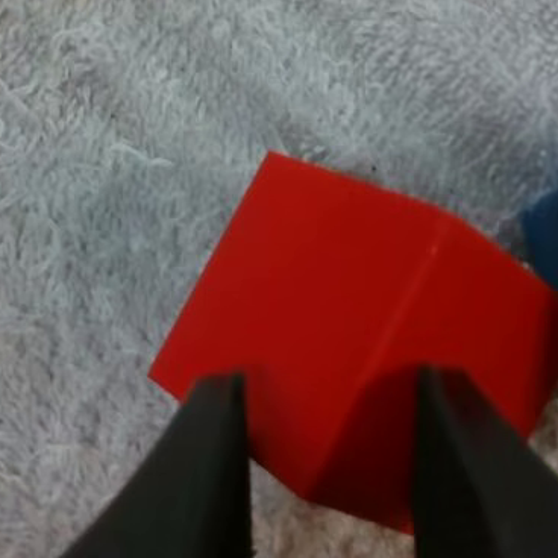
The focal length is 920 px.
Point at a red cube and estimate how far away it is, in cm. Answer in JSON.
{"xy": [340, 284], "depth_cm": 12.2}
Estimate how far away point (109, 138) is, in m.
0.172
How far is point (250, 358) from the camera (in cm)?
12.9
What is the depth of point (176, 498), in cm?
8.0
